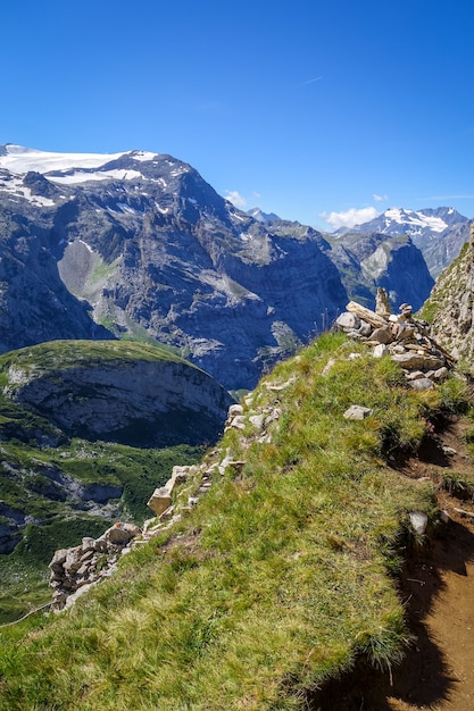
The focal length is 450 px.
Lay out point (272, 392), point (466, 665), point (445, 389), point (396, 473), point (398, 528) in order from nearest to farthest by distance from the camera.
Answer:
point (466, 665), point (398, 528), point (396, 473), point (445, 389), point (272, 392)

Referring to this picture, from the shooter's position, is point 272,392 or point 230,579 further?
point 272,392

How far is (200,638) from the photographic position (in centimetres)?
891

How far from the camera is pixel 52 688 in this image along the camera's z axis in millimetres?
8797

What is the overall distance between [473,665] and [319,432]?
6.91m

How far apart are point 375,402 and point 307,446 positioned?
2778mm

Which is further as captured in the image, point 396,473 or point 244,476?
point 244,476

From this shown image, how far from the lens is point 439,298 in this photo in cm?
5703

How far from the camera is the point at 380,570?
928cm

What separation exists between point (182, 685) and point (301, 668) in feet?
7.19

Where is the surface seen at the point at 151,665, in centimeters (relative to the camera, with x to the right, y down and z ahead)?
(-164, 597, 864)

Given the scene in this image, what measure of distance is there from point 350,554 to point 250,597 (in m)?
2.33

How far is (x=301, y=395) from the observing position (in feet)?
54.0

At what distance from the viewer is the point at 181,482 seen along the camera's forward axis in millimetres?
22047

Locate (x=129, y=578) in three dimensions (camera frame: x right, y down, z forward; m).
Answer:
(-3.04, 6.29, 12.62)

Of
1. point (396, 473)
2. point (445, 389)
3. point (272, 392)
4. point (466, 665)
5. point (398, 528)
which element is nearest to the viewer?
point (466, 665)

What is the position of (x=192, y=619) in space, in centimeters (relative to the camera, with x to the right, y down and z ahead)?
(-93, 554, 939)

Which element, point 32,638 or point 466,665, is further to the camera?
point 32,638

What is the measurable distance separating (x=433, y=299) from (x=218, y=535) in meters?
55.0

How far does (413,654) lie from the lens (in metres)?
8.28

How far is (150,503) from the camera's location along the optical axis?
22406 mm

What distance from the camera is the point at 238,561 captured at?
10.7 m

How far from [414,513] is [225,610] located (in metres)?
4.92
